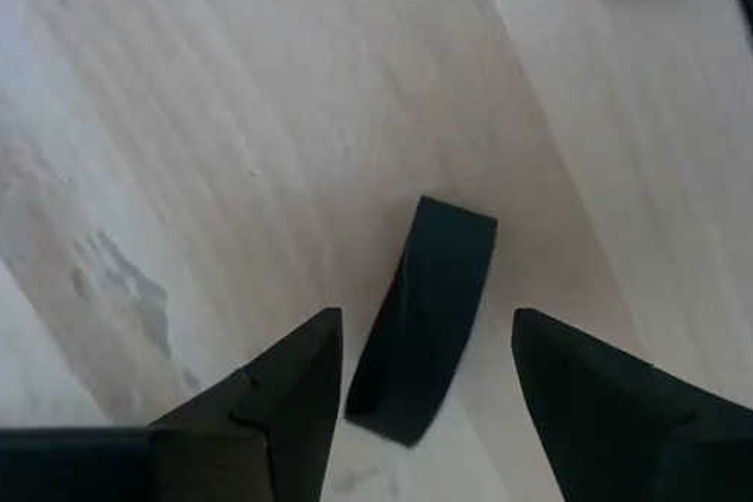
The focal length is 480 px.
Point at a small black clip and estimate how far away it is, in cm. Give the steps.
Position in the image: (425, 320)
Endpoints: (381, 435), (466, 211)
Size in the image = √((466 - 381)² + (435 - 211)²) = 240 px
True size ≈ 5.6 cm
Depth = focal length × true size / size in the image = 480 × 5.6 / 240 = 11.2 cm
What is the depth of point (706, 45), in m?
0.097
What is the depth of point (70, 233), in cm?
12.2
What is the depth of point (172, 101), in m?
0.111
